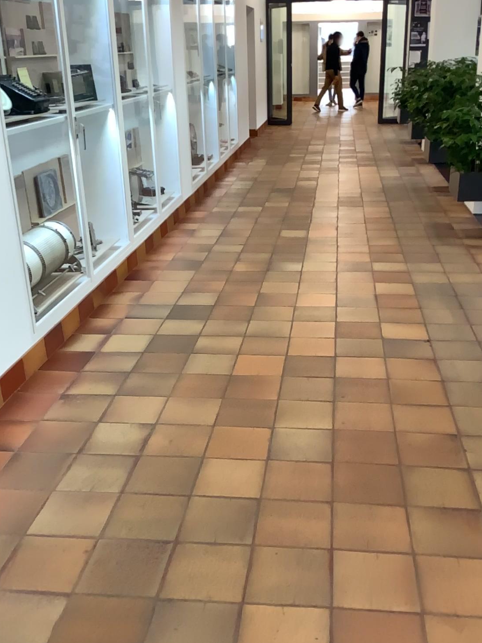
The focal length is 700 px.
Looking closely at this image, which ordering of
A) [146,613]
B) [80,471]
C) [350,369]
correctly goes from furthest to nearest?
[350,369] → [80,471] → [146,613]

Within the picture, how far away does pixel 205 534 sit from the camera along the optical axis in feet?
7.51

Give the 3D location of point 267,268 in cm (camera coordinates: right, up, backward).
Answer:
(19, 38, -497)

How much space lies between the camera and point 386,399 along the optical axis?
310 cm

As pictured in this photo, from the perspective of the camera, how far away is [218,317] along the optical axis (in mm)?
4129

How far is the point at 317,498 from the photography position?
8.03 feet

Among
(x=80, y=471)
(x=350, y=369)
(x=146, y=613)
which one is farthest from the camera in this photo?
(x=350, y=369)

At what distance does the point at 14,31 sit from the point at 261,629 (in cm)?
362

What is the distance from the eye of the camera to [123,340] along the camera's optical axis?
12.7 ft

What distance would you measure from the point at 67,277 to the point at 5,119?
90 cm

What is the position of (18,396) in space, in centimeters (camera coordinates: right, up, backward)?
(-104, -35, -329)

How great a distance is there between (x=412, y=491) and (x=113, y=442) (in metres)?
1.20

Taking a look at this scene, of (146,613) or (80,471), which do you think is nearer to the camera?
(146,613)

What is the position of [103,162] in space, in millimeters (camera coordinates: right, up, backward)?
(-844, 976, -4319)

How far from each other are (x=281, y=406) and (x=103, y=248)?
1.93 m

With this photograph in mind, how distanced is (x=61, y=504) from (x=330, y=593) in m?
1.01

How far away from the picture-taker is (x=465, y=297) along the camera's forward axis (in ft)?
14.1

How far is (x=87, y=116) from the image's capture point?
4049 millimetres

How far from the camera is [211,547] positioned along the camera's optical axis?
2227 millimetres

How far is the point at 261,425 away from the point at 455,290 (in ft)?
6.78

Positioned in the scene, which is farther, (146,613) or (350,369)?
(350,369)

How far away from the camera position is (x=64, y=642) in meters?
1.88
